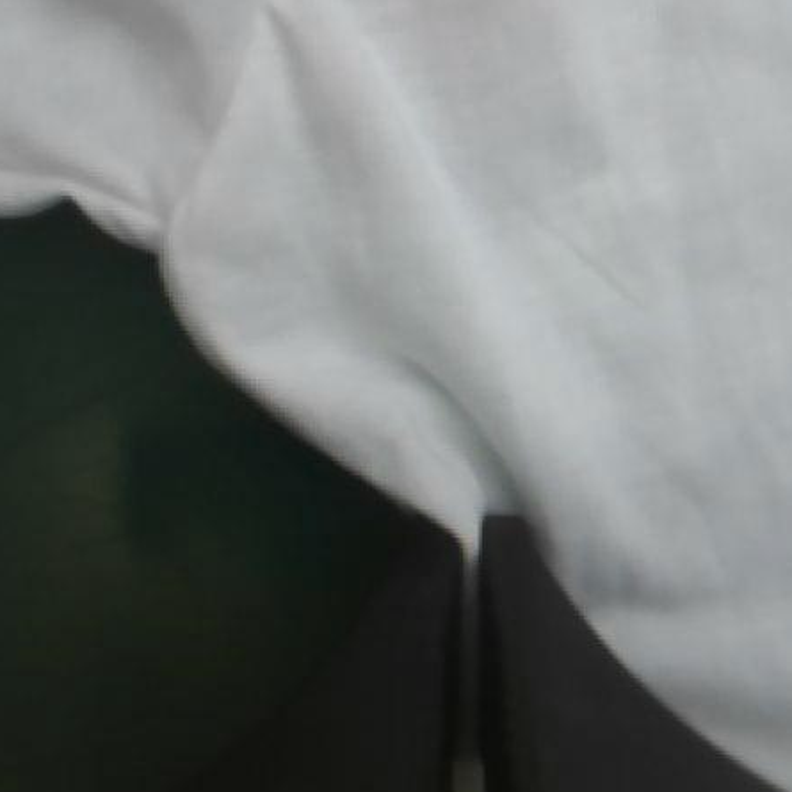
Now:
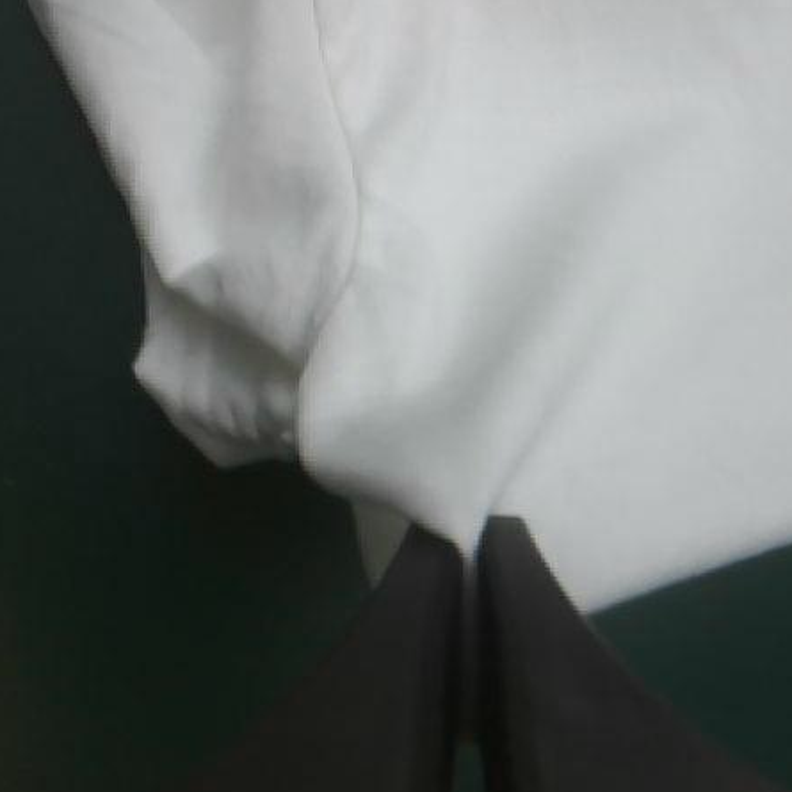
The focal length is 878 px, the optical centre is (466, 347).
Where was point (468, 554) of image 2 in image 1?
on the gripper
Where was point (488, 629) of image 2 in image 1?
on the gripper
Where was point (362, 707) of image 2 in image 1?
on the gripper
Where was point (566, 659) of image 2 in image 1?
on the gripper
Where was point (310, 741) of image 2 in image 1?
on the gripper
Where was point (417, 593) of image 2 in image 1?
on the gripper
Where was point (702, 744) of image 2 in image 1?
on the gripper
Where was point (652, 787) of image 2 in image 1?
on the gripper
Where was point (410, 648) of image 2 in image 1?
on the gripper
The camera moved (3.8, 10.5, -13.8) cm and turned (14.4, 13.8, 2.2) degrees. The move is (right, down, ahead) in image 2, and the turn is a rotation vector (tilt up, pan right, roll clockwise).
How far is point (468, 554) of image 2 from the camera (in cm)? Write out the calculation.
In image 1: it moves with the camera, so can't triangulate
Depth by eye: about 10.5 cm
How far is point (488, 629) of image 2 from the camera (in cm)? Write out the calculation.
In image 1: it moves with the camera, so can't triangulate
Depth by eye: about 9.3 cm
